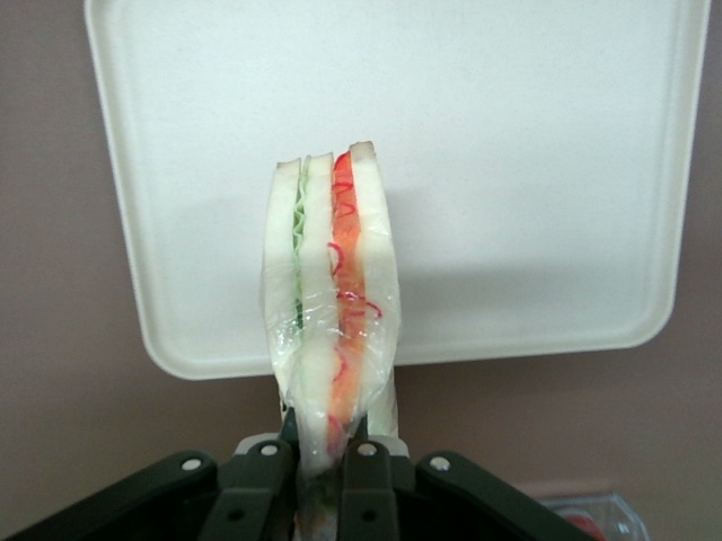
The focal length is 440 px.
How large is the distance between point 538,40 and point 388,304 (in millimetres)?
232

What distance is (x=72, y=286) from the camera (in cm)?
30.2

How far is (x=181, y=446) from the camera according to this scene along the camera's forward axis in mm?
334

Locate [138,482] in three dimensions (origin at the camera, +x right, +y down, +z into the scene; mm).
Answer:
(-53, 49, 103)

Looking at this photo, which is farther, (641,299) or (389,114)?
(641,299)

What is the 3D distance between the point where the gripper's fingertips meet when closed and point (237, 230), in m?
0.173

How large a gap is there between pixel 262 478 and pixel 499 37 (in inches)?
11.24

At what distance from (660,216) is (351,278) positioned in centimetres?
27.1

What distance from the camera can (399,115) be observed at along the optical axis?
0.931ft

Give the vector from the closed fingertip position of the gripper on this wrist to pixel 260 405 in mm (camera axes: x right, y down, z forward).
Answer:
(-66, 45, 166)

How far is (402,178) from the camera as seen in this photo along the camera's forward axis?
0.293 m

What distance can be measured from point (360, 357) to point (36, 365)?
0.974ft

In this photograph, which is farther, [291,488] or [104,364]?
[104,364]

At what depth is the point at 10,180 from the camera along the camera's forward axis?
284 mm

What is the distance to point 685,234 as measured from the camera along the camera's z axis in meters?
0.315

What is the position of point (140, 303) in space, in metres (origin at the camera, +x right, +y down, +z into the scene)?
(-0.153, 0.019, 0.299)

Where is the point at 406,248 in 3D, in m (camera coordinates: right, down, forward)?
(0.030, -0.019, 0.305)

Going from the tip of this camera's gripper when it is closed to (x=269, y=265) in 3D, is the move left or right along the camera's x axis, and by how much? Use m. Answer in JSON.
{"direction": "left", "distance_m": 0.022}

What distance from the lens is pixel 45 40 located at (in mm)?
266

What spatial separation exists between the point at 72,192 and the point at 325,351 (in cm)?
24.8

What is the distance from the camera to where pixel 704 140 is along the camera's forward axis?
0.299 m

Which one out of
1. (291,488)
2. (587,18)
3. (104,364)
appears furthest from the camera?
(104,364)

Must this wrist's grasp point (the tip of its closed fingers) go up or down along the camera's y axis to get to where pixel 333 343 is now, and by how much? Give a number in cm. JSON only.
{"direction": "up", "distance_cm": 3.1}

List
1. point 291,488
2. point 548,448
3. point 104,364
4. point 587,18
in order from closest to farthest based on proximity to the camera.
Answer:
point 291,488
point 587,18
point 104,364
point 548,448

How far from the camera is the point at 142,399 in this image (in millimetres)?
324

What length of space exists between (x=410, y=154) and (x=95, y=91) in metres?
0.204

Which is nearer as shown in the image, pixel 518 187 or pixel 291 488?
pixel 291 488
